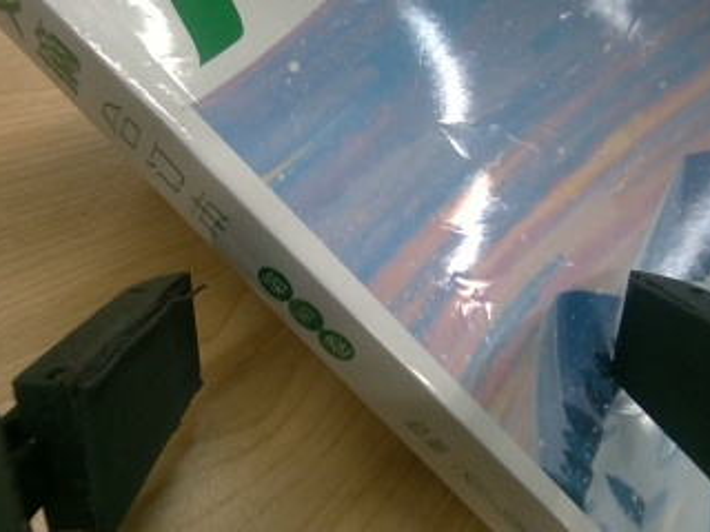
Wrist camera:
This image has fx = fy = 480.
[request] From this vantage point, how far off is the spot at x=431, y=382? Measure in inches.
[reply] 2.6 inches
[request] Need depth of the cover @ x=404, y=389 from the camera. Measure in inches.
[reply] 2.7 inches
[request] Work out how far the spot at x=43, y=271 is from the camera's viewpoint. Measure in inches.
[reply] 4.7 inches
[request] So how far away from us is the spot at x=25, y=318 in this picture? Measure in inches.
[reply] 4.4 inches
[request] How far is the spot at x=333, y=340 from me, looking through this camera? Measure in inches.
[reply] 2.8 inches
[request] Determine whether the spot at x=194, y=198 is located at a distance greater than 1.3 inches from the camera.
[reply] Yes
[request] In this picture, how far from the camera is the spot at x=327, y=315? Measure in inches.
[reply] 2.7 inches
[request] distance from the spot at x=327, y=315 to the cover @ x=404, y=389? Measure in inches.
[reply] 0.6 inches
